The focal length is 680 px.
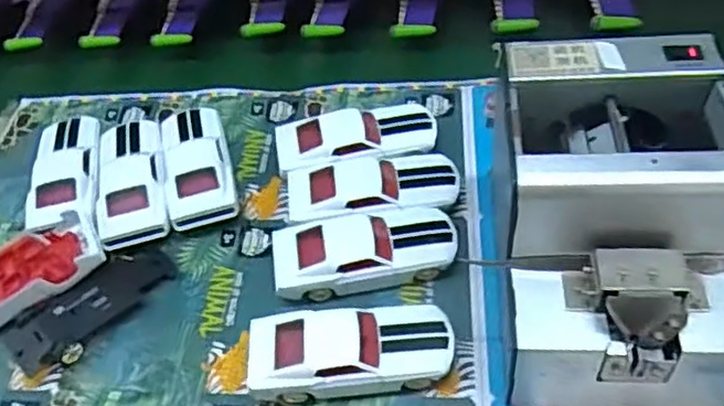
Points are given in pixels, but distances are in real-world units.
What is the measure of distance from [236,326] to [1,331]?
0.168 metres

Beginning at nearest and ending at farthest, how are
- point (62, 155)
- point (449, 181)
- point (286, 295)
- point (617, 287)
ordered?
point (617, 287) → point (286, 295) → point (449, 181) → point (62, 155)

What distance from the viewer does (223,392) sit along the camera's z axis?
445 millimetres

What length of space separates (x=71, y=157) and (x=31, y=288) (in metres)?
0.129

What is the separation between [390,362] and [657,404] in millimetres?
162

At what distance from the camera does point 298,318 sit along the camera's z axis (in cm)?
43.6

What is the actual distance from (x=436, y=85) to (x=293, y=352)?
0.979ft

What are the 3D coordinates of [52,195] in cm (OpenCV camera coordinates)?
(-24.4, -0.6, 53.2)

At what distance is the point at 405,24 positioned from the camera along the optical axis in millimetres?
639

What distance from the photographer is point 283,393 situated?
41.8cm

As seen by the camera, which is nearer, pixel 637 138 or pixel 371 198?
pixel 637 138

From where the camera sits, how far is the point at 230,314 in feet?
1.586

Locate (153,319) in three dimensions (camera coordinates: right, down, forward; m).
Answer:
(-0.149, 0.084, 0.485)

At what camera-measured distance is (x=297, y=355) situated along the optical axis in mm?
419

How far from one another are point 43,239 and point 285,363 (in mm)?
222

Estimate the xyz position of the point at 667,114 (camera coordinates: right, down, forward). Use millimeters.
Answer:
(184, -54, 408)

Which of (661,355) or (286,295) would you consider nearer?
(661,355)

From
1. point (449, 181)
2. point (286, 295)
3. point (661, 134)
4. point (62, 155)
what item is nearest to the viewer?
point (661, 134)

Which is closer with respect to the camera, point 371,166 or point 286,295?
point 286,295

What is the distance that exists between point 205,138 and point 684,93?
14.16 inches

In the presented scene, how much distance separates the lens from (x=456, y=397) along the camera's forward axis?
42.5 centimetres

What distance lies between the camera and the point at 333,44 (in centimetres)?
71.2

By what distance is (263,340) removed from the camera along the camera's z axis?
43.4 centimetres
